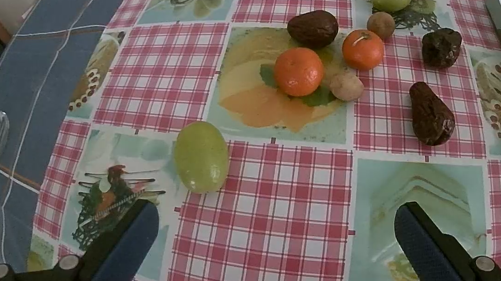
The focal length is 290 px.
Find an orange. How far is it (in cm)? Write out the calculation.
Pixel: (298, 67)
Endpoints: (273, 72), (324, 72)
Apparent span = 324 - 273 = 51 px
Actual span ≈ 3.9 cm
Depth = focal length × actual span / apparent span = 290 × 3.9 / 51 = 22.2 cm
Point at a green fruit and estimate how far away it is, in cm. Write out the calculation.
Pixel: (200, 149)
Endpoints: (194, 122), (208, 191)
Apparent span = √((208 - 194)² + (191 - 122)²) = 70 px
Actual span ≈ 4.9 cm
Depth = focal length × actual span / apparent span = 290 × 4.9 / 70 = 20.3 cm
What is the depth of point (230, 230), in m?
0.190
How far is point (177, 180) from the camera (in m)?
0.212
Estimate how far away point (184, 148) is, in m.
0.188
